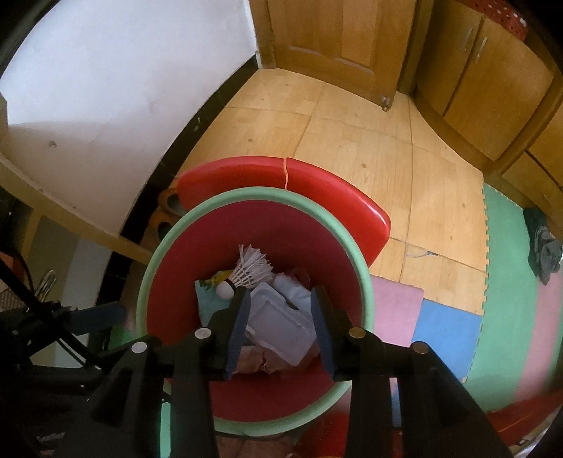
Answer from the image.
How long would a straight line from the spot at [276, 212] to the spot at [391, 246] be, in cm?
About 57.8 centimeters
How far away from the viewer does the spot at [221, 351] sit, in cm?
About 7.1 centimeters
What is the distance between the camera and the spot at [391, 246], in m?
About 0.675 meters
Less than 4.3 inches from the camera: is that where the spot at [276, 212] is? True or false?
False
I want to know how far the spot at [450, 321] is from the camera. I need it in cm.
About 54.5 centimeters
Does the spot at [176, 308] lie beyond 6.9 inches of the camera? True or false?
True
